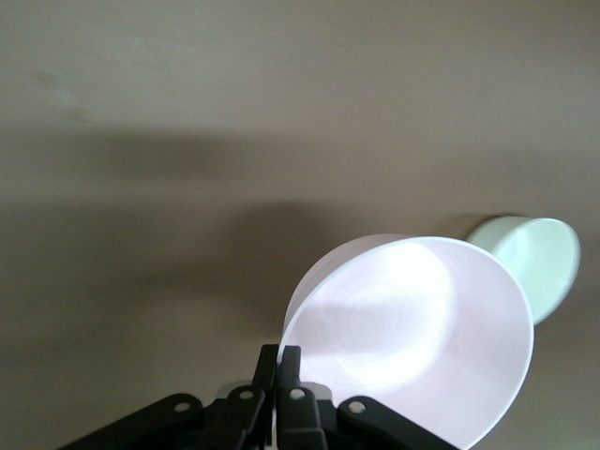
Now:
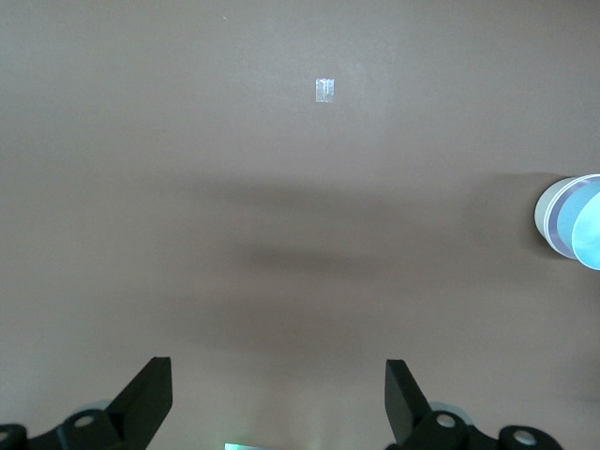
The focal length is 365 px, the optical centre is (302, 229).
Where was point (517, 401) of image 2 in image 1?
out of view
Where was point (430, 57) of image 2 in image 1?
[278, 43]
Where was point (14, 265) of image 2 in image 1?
out of view
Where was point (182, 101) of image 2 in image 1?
out of view
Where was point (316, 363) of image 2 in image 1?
out of view
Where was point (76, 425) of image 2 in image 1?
on the gripper
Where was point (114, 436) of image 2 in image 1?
on the gripper
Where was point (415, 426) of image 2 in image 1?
on the gripper
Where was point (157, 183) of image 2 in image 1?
out of view
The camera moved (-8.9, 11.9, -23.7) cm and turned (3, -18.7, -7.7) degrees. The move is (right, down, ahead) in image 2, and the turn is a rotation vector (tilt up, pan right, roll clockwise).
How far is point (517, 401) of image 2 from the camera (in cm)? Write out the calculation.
Same point in image 1: out of view, so can't triangulate
Estimated depth ≈ 62.7 cm
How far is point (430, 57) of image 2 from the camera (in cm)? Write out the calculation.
Same point in image 1: (278, 43)
Lens distortion: small
Without the rotation = (278, 43) rotated by (-3, 18.7, 7.7) degrees = (423, 66)
Disparity in y = 66 - 57 = 9 px, too small to triangulate
Estimated depth ≈ 48.3 cm
